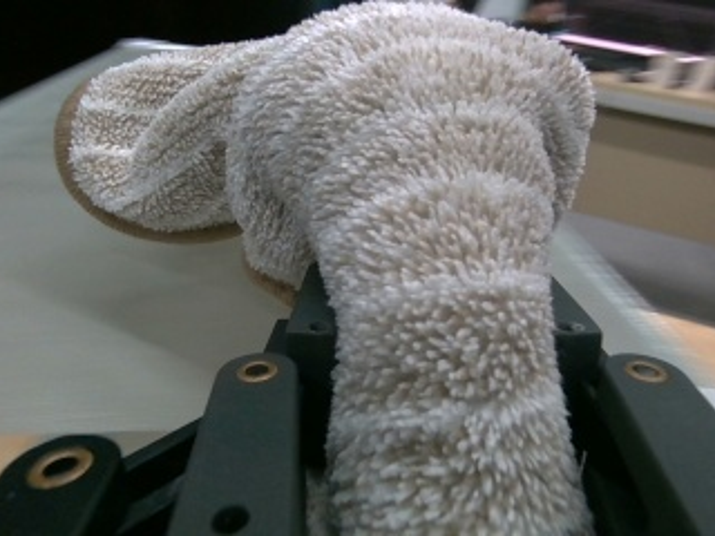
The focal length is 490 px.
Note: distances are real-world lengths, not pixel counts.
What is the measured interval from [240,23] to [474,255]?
1454 millimetres

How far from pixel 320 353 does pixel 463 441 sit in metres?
0.025

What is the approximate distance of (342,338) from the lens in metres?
0.075

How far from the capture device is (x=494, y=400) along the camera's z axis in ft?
0.213

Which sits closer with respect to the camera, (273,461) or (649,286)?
(273,461)

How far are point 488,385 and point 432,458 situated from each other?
1.2cm

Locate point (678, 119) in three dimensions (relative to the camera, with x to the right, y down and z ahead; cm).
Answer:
(92.0, -42.6, 133.4)

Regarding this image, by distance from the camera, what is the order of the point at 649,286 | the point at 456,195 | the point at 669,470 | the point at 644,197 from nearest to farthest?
the point at 669,470 → the point at 456,195 → the point at 644,197 → the point at 649,286

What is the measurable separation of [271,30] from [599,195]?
1.101 metres

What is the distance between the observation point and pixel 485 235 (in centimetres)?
7.3

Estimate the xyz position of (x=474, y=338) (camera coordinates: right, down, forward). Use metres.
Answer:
(0.016, 0.010, 0.067)

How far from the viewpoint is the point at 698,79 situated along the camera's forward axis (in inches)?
55.45

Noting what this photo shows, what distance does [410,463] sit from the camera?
0.064 metres

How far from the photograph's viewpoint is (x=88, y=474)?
0.057 m

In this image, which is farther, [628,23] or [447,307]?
[628,23]

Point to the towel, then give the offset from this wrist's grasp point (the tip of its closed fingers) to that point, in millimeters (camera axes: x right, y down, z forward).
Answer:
(414, 224), offset (-6, -13, -38)

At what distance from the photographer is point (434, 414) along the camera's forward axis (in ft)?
0.213

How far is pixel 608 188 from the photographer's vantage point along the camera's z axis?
1.477 m
